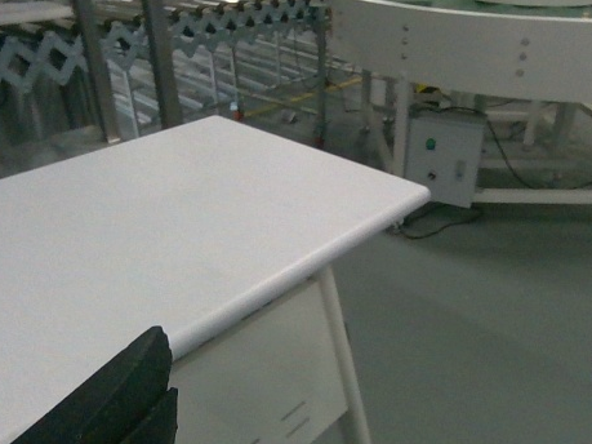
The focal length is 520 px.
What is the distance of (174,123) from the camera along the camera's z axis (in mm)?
1349

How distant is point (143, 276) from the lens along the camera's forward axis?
57.0cm

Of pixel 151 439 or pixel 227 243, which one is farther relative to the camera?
pixel 227 243

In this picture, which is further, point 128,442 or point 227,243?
point 227,243

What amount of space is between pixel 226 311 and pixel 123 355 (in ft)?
1.411

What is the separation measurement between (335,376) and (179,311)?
44.0 centimetres

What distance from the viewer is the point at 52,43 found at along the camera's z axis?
1.646 metres

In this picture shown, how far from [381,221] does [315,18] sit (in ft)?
7.105

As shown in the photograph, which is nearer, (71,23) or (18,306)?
(18,306)

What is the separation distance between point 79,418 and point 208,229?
582 millimetres

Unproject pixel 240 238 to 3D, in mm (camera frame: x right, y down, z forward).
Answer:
(-64, 19, 629)

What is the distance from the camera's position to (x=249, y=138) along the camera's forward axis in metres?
0.910

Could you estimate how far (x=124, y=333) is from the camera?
0.494 metres

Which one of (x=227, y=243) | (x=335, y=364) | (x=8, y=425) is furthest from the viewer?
(x=335, y=364)

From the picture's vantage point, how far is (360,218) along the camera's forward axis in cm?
65.2

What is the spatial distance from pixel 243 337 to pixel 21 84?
1.267 m

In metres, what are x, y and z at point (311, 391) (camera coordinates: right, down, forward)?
(0.026, 0.275, 0.839)

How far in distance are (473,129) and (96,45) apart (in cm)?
120.1

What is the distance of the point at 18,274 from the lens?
59.6cm

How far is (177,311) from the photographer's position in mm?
513

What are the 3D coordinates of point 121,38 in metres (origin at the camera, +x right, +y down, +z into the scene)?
(-0.588, -0.627, 1.844)

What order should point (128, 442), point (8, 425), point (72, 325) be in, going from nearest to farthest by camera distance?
point (128, 442) → point (8, 425) → point (72, 325)

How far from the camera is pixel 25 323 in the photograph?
51.9 cm
